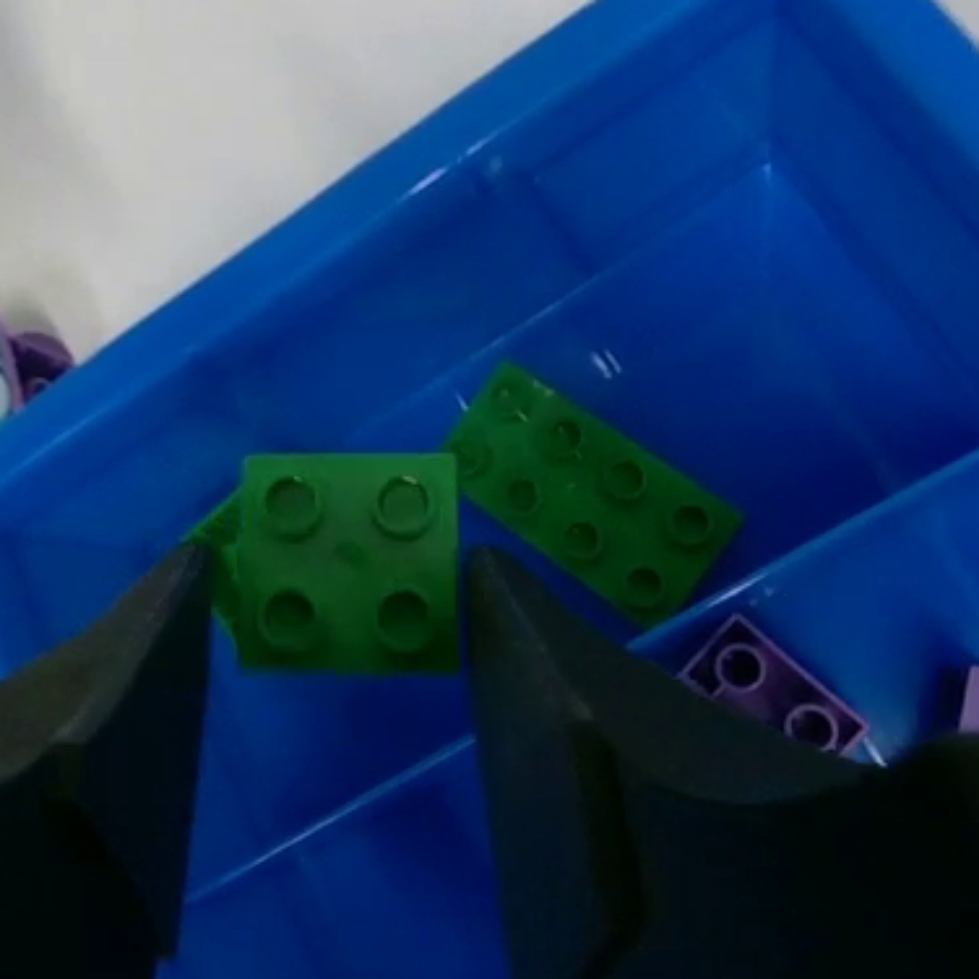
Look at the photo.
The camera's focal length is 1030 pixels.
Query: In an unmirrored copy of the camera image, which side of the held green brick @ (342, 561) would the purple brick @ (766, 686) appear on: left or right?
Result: right
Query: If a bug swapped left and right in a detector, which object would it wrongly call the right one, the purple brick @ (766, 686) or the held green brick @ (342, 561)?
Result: the held green brick
